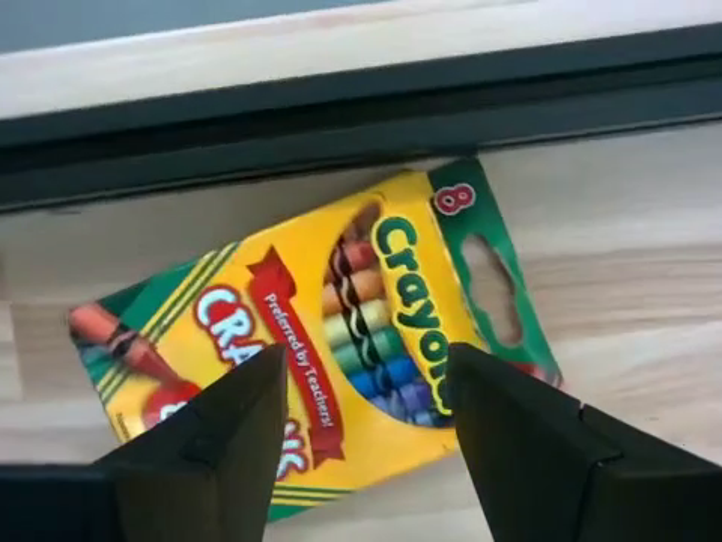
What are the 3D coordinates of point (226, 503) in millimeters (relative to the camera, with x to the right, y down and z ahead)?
(-17, 30, 60)

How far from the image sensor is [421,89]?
11.6cm

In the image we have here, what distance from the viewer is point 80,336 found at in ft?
0.384

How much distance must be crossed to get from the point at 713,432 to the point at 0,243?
0.199 m

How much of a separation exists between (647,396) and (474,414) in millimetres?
70

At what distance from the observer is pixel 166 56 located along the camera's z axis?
12.2cm

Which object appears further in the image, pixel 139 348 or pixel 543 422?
pixel 139 348

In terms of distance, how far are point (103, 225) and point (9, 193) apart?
0.023 meters

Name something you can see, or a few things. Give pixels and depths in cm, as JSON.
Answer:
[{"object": "black frame rail", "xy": [291, 128], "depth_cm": 11.7}]

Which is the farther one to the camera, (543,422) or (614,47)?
(614,47)

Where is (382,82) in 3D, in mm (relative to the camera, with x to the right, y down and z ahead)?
(5, -44, 115)

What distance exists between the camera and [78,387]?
127mm

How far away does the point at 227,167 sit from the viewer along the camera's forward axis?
118mm

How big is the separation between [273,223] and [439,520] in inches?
3.64

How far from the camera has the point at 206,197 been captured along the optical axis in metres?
0.126

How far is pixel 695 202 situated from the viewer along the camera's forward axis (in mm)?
133

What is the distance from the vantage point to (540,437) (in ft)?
0.234
